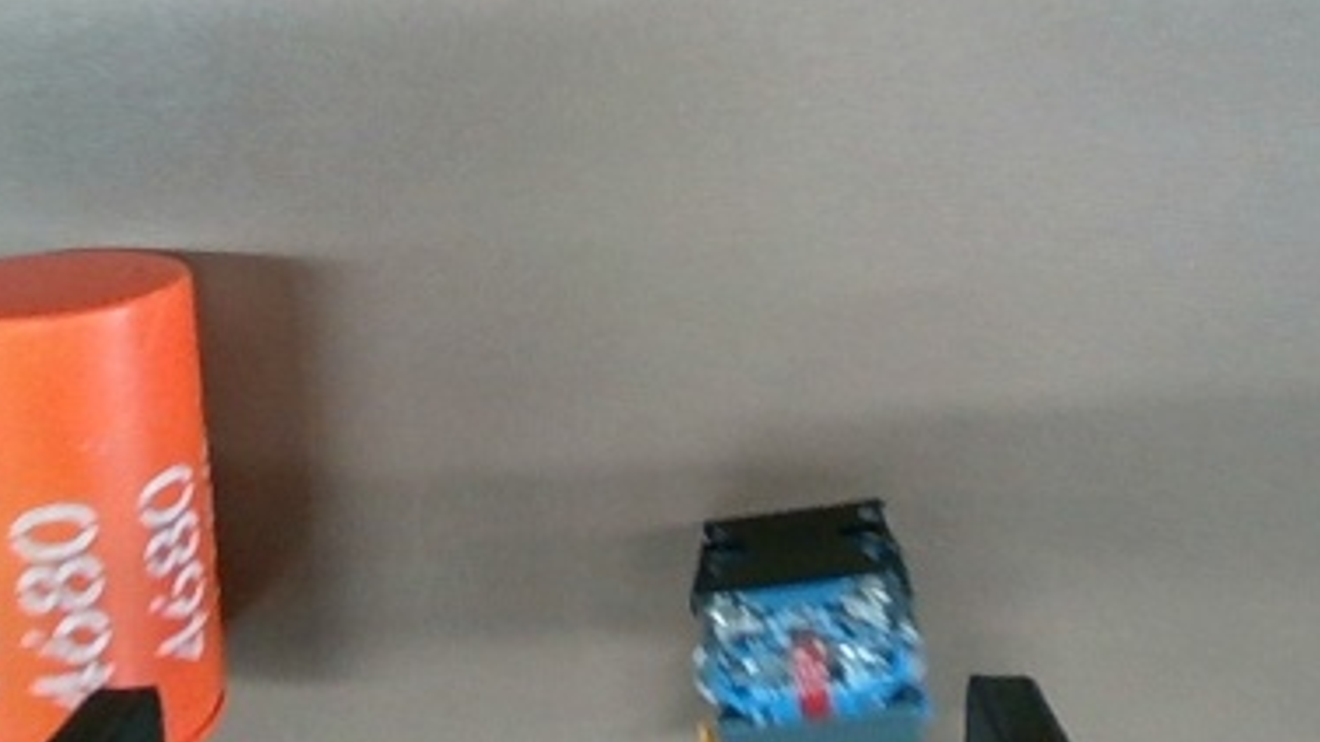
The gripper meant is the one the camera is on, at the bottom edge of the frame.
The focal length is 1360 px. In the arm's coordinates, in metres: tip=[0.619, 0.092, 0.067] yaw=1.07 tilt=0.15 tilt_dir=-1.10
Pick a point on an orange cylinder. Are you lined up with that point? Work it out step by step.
Orange cylinder: at (43, 386)
Where the gripper would land: (637, 458)
Gap right in the picture ≈ -0.086 m
Gap up in the picture ≈ 0.027 m
Picture right, in the arm's axes = (cos(yaw), sin(yaw)) = (cos(1.07), sin(1.07)) = (0.480, 0.877)
Picture up, in the arm's axes = (-sin(yaw), cos(yaw)) = (-0.877, 0.480)
Move = gap right · picture right + gap up · picture up = -0.086 · (0.480, 0.877) + 0.027 · (-0.877, 0.480) = (-0.065, -0.062) m
Goal = tip + move = (0.619, 0.092) + (-0.065, -0.062) = (0.554, 0.030) m
Length of the move = √((-0.065)² + (-0.062)²) = 0.090 m
Lined up (within 0.02 m)? 0.090 ≥ 0.02, so no
